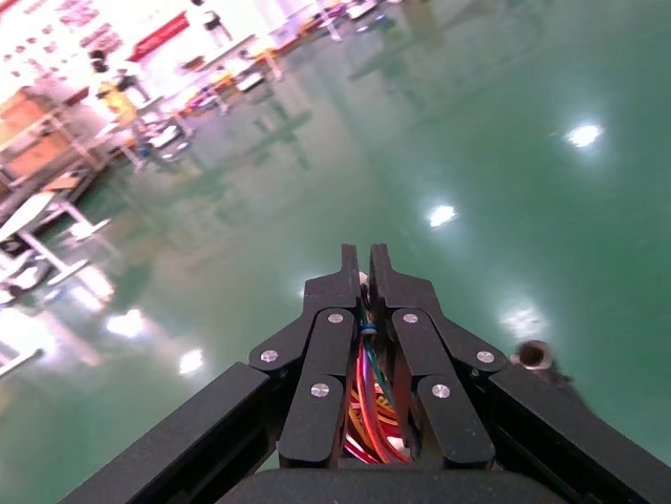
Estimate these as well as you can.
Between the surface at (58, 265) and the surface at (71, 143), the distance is 213 cm.
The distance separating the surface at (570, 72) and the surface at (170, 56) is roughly 428 cm.
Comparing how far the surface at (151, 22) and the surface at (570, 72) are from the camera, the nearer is the surface at (570, 72).
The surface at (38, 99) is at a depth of 525 cm.
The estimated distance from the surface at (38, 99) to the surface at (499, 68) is 508 cm.
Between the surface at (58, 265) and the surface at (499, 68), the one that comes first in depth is the surface at (499, 68).
